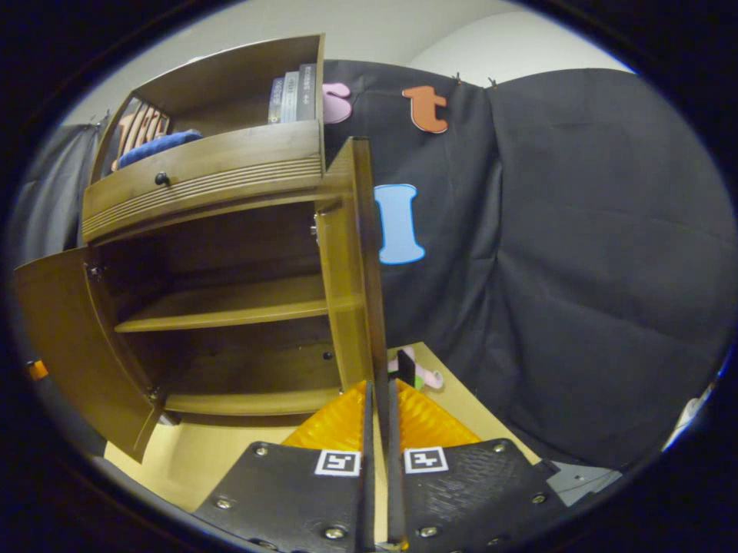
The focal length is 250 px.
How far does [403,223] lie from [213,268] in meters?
0.64

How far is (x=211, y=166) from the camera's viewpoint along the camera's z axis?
292 millimetres

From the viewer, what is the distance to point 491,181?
840mm

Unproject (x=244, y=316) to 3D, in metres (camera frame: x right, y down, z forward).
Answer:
(-0.249, 0.090, 0.442)

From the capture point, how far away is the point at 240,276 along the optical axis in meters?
0.68

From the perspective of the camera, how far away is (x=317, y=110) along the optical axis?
1.126 feet

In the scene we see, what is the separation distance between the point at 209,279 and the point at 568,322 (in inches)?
48.30

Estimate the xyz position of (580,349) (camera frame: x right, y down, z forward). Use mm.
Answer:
(763, 294, 604)

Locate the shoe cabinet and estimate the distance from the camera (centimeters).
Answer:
(214,176), 29.8 centimeters

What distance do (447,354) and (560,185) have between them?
0.91m

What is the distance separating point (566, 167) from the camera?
54.9cm

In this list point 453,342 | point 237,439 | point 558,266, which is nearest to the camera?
point 237,439

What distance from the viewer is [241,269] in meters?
0.68

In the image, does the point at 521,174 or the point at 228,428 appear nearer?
the point at 228,428

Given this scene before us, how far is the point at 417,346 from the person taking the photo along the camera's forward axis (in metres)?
0.90

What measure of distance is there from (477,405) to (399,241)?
62.2 centimetres

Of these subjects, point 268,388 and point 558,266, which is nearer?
point 268,388

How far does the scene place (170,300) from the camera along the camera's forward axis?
52.7cm
